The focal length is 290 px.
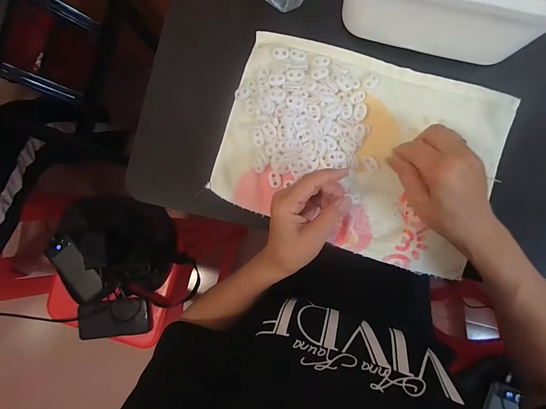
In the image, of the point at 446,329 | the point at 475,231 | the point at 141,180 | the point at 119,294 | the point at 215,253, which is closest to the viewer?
the point at 475,231

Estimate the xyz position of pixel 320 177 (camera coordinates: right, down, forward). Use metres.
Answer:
(0.050, -0.029, 0.307)

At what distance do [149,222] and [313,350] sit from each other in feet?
1.669

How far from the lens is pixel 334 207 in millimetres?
314

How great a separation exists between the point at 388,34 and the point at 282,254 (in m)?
0.307

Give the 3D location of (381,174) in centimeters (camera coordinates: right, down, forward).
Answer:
(13.5, -3.7, 36.5)

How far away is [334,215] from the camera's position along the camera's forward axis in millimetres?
308

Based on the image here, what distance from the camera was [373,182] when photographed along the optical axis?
1.202 ft

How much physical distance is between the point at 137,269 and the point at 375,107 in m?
0.596

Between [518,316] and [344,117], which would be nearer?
[518,316]

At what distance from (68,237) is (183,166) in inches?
16.91

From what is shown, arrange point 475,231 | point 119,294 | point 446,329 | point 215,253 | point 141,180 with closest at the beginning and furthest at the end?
point 475,231 < point 141,180 < point 119,294 < point 215,253 < point 446,329

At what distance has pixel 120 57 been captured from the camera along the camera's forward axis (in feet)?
2.540

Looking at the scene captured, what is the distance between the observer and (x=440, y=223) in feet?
0.980

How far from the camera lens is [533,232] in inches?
19.15

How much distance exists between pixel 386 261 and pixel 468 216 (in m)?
0.111

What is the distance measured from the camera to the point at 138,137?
0.399 metres

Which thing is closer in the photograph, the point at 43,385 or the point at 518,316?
the point at 518,316

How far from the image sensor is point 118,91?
2.628 ft

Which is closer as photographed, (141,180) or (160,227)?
(141,180)

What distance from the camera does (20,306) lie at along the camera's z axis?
3.250ft

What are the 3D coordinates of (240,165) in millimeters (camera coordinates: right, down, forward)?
(-42, -51, 380)

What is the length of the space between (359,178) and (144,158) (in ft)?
0.944
